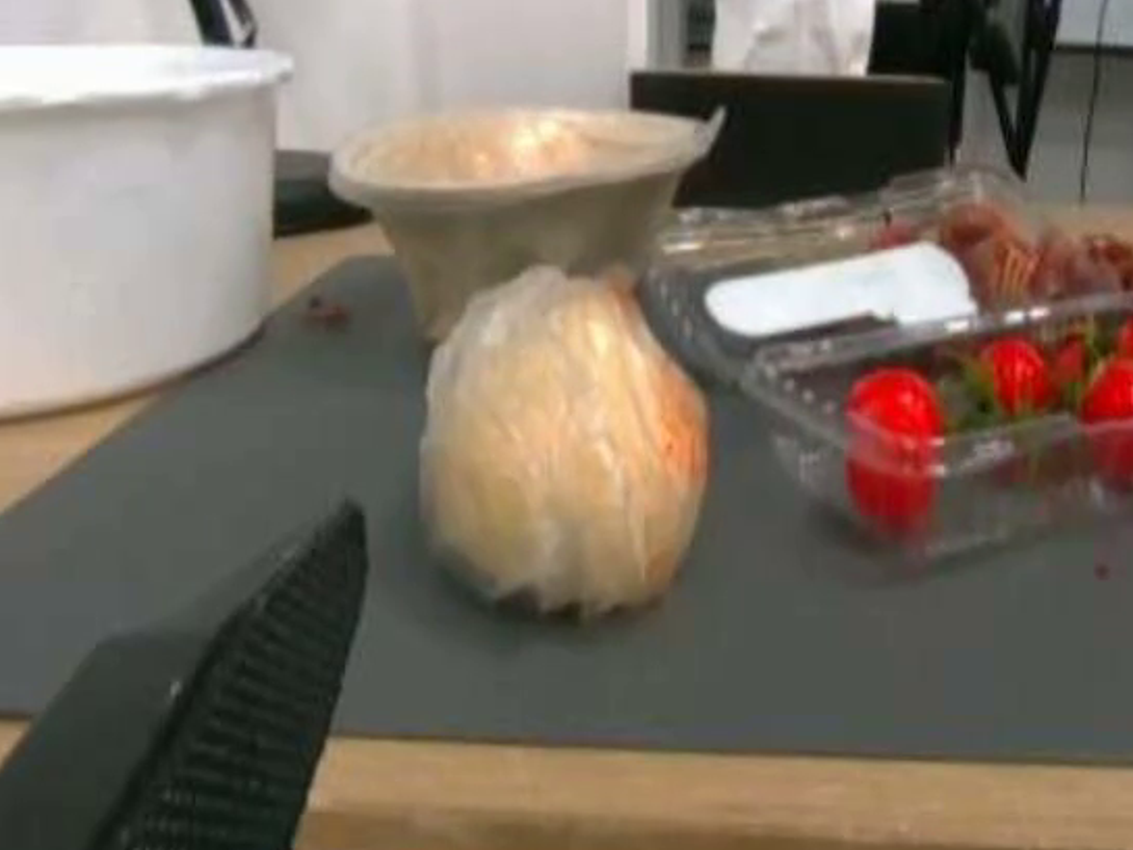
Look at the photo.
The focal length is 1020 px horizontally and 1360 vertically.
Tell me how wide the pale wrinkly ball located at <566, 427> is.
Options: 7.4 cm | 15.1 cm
7.4 cm

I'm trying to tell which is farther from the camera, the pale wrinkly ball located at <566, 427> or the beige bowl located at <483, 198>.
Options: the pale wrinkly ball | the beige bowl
the beige bowl

